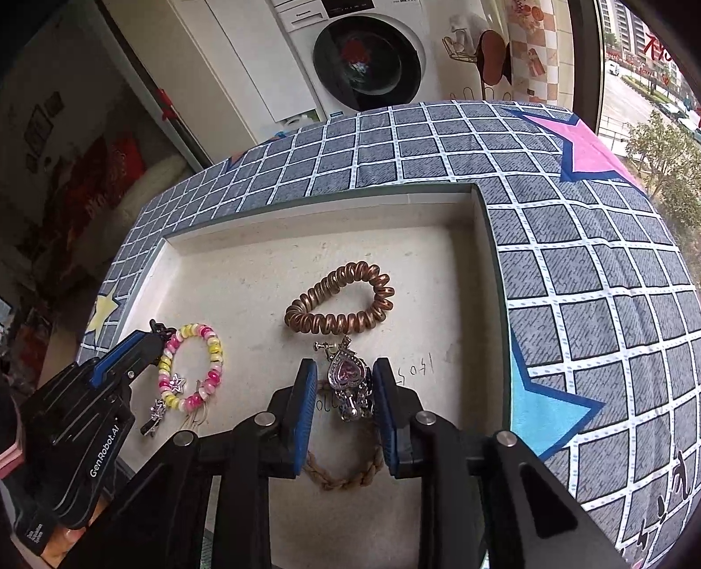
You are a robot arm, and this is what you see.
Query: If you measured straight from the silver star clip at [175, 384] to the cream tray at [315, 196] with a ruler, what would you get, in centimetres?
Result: 16.8 cm.
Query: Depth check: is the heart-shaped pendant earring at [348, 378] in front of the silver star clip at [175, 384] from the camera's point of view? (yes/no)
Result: Yes.
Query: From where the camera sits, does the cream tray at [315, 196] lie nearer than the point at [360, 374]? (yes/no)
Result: No.
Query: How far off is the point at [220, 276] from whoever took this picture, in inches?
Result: 8.4 in.
